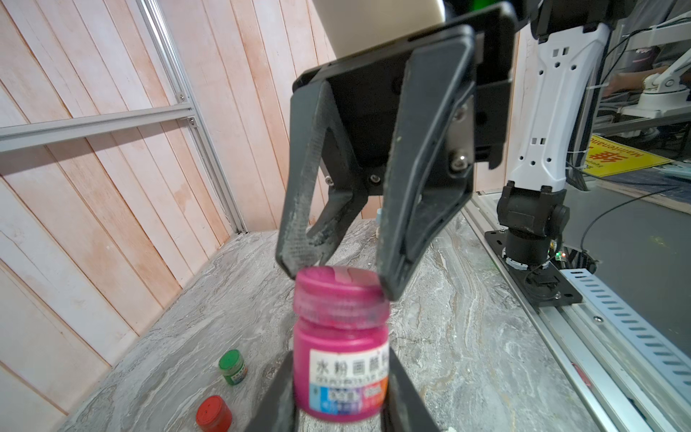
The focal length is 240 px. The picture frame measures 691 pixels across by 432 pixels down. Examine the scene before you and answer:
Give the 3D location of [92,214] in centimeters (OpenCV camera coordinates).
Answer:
(-46.3, -1.2, 45.3)

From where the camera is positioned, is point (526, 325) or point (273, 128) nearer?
point (526, 325)

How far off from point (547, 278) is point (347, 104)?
0.455 metres

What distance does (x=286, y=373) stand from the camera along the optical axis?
8.0cm

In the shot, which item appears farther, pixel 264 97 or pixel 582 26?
pixel 264 97

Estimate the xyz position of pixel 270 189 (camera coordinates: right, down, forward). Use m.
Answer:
(-0.217, -0.093, 0.765)

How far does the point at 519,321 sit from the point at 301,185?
408 mm

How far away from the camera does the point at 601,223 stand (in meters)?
0.497

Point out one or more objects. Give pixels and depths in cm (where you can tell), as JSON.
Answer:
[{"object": "pink lid", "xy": [342, 295]}, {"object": "green jar", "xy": [232, 367], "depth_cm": 35.2}, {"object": "magenta paint jar", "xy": [338, 358], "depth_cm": 6.8}, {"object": "red jar", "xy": [213, 413], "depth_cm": 29.7}]

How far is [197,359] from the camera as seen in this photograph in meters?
0.414

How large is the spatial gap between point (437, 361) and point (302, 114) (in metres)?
0.350

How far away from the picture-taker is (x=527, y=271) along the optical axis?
41.8 centimetres

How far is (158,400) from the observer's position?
14.44 inches

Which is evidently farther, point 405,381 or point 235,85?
point 235,85

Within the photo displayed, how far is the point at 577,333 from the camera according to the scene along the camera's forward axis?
0.329 metres

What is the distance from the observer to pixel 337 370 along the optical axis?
0.068m

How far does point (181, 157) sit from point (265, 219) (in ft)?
0.933

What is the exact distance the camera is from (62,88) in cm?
42.9
